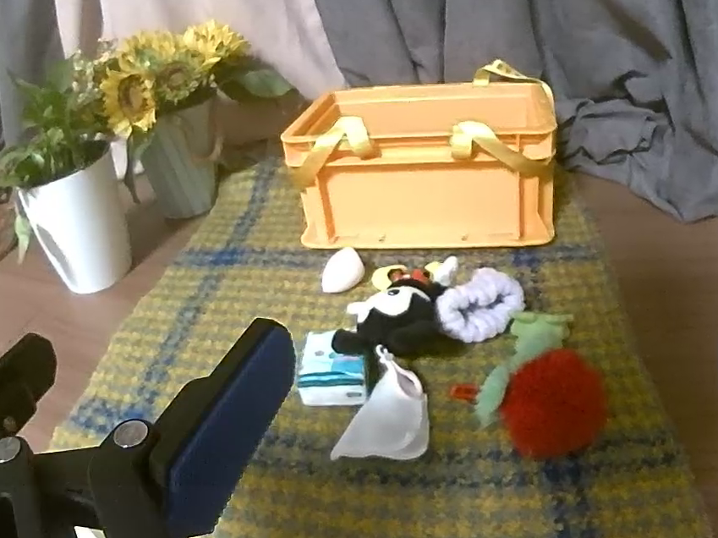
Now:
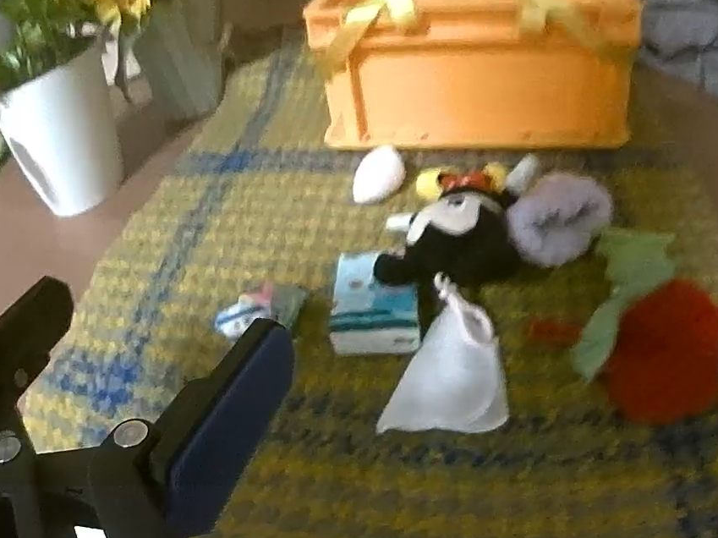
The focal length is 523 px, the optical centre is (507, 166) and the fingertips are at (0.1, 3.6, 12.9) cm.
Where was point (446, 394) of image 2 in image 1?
[382, 432]
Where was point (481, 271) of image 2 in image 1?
[415, 345]
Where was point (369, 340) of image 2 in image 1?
[327, 394]
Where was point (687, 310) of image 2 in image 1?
[561, 371]
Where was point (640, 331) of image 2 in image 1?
[523, 386]
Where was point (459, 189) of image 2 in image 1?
[400, 282]
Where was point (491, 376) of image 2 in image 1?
[418, 420]
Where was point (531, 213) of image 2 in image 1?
[455, 301]
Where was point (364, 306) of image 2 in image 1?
[324, 369]
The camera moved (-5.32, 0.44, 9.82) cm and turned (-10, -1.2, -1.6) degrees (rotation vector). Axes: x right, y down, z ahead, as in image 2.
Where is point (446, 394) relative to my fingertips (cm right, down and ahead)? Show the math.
Same point in image 1: (382, 432)
Lens distortion: too large to triangulate
Estimated depth: about 25.4 cm
Right of the camera: about -3.2 cm
Down from the camera: about 11.9 cm
From the fingertips = (right, down, depth) - fingertips = (-3.2, 11.9, 25.4) - (0.1, 3.6, 12.9) = (-3.3, 8.3, 12.5) cm
Would closing now pinch that exact spot? no
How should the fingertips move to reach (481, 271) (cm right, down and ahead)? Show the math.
Same point in image 1: (415, 345)
Lens distortion: too large to triangulate
Estimated depth: about 29.6 cm
Right of the camera = (x - centre x) * depth / focal length = (481 - 507) * 29.6 / 523 = -1.5 cm
Down from the camera = (y - centre y) * depth / focal length = (271 - 166) * 29.6 / 523 = 5.9 cm
From the fingertips = (right, down, depth) - fingertips = (-1.5, 5.9, 29.6) - (0.1, 3.6, 12.9) = (-1.6, 2.3, 16.7) cm
Would closing now pinch that exact spot? no
